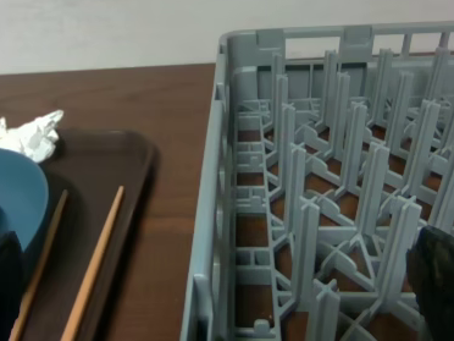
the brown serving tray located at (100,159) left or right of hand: left
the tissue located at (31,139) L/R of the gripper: left
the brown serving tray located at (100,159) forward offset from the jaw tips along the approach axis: 286mm
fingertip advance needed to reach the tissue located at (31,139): 289mm
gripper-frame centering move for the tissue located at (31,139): 187mm left, 118mm down
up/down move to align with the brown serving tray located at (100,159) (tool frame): 139mm down
